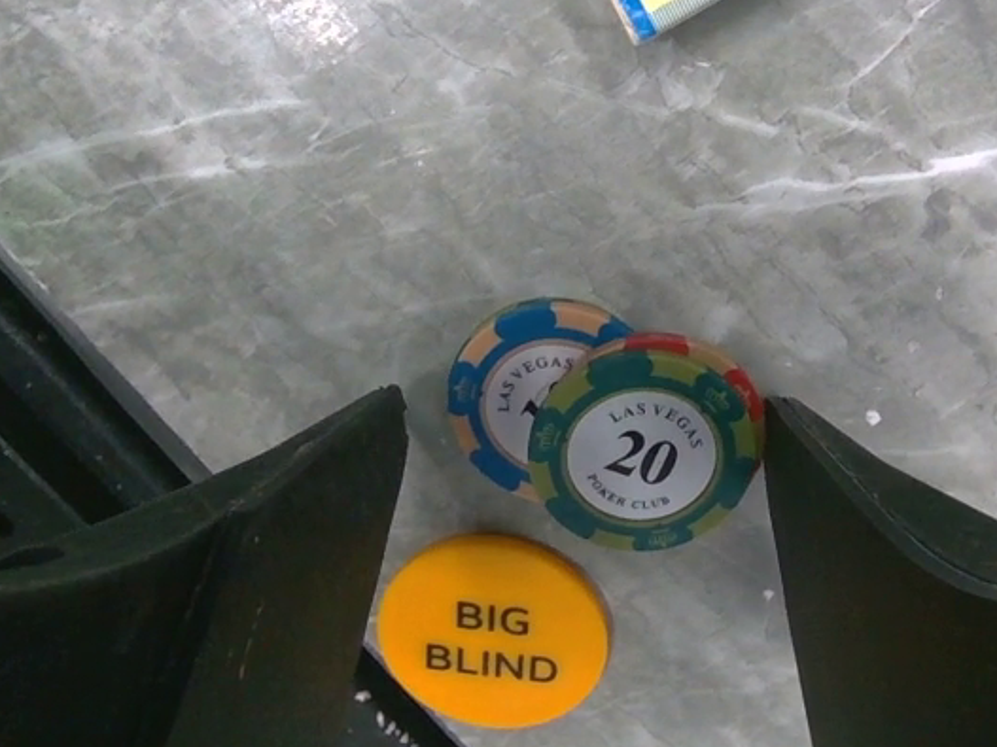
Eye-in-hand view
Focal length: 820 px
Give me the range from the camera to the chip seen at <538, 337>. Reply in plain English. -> The chip seen at <538, 337> appears at a camera distance of 14.4 centimetres.
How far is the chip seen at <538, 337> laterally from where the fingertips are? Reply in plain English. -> The lateral offset of the chip seen at <538, 337> from the gripper fingertips is 0.7 centimetres to the left.
